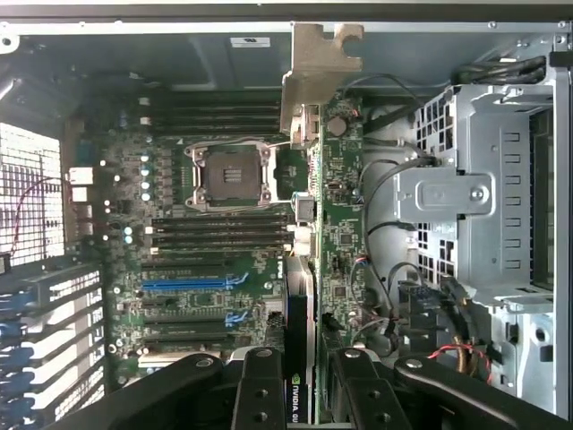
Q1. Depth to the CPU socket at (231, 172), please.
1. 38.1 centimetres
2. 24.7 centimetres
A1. 1.

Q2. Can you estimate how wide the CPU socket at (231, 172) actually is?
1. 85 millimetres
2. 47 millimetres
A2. 1.

